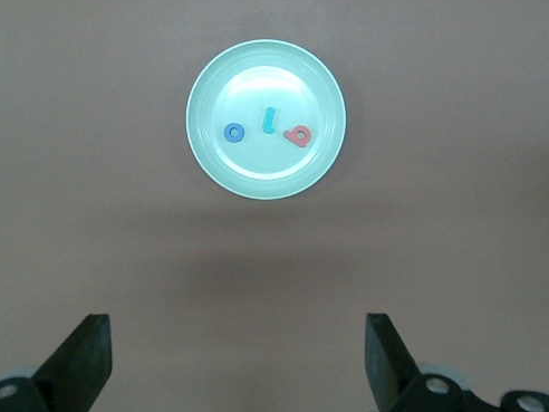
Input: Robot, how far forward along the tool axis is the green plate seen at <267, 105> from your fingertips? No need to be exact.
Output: 0.40 m
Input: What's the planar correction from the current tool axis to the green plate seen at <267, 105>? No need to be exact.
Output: Right by 0.01 m; up by 0.10 m
